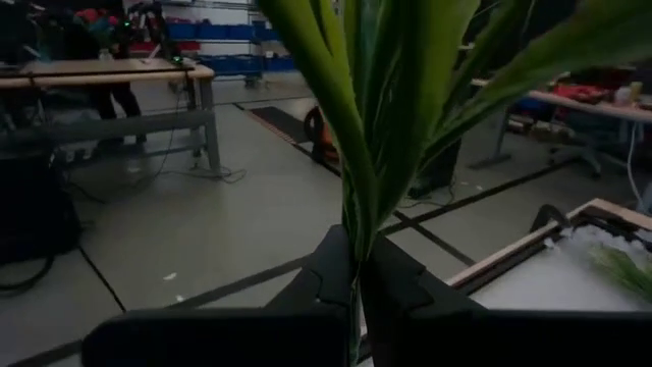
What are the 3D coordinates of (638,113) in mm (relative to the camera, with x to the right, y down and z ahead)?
(2095, -492, 2206)

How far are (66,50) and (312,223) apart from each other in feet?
6.510

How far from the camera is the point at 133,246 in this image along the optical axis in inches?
74.24

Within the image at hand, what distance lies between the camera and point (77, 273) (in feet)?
5.450

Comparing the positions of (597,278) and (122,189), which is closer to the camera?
(597,278)

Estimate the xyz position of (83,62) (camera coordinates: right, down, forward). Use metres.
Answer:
(-1.572, -0.794, 2.093)

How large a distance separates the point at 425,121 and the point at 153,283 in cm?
186.9

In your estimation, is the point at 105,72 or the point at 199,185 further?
the point at 199,185

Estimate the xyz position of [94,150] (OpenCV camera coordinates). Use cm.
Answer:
(-178.1, -27.5, 249.0)

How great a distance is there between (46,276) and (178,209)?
2.599 feet

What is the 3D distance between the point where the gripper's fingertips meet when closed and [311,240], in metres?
1.970

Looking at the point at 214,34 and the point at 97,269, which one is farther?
the point at 214,34

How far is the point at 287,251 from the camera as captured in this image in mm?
1943

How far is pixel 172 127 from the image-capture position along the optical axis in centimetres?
232.0

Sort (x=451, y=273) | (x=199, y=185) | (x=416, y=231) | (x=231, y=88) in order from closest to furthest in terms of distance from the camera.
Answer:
(x=451, y=273)
(x=416, y=231)
(x=199, y=185)
(x=231, y=88)

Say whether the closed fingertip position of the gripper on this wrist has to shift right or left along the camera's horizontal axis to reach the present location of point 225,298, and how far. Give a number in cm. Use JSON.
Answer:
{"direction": "left", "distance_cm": 50.5}

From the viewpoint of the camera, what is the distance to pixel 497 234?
2200 mm

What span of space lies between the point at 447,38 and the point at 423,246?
6.951ft

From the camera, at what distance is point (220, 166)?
2.901 m

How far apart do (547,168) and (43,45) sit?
4316 mm

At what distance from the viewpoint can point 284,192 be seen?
2.592 meters

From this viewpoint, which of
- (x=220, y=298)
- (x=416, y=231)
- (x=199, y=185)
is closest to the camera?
(x=220, y=298)

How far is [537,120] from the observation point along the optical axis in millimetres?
4237

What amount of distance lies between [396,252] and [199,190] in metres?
2.622

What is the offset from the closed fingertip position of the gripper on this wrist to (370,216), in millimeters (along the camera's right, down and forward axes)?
(1, -11, -24)

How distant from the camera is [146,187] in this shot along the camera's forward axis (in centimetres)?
249.1

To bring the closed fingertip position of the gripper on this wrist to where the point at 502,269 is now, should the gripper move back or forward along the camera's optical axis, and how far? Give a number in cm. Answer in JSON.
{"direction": "forward", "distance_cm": 44.1}
